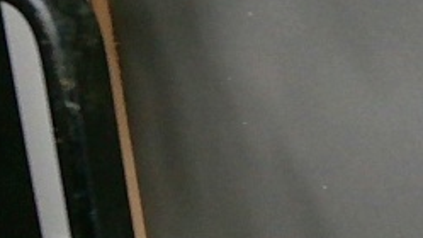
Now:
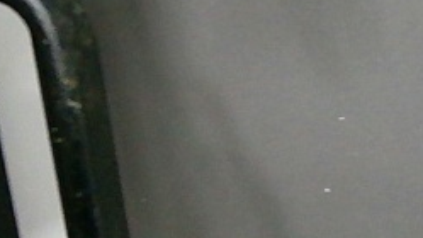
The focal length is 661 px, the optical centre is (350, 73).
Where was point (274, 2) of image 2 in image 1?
out of view
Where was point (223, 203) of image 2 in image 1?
[406, 195]
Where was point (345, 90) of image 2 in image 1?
out of view
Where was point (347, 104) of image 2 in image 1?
out of view
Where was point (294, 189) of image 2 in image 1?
out of view
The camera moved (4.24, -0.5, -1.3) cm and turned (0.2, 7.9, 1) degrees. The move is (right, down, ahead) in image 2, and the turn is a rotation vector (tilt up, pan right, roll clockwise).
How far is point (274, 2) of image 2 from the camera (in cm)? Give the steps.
In image 1: out of view, so can't triangulate
Depth by eye: about 27.4 cm
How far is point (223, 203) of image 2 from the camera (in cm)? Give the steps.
In image 1: (406, 195)
Lens distortion: small
With the camera's turn undone = (406, 195) rotated by (-0.2, -7.9, -1) degrees = (317, 197)
Parallax in x = 317 - 223 = 94 px
Pixels from centre = 317 - 350 = -33 px
Depth = (focal length * move right - pixels from centre * move ahead) / parallax = (661 * 4.24 - (-33) * (-1.3)) / 94 = (2802.64 - 42.9) / 94 = 2759.74 / 94 = 29.4 cm
